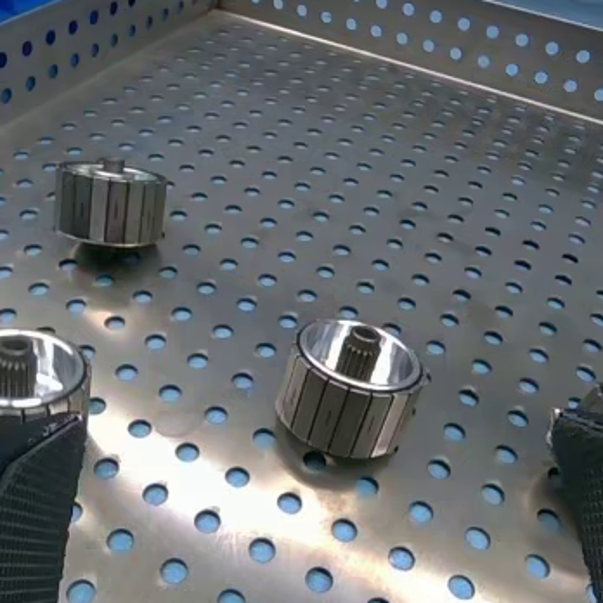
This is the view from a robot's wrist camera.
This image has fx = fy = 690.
With axes x forward, y right, z down, give the vector in m that goes from the camera to the metal roller.

(0.190, 0.030, 0.008)

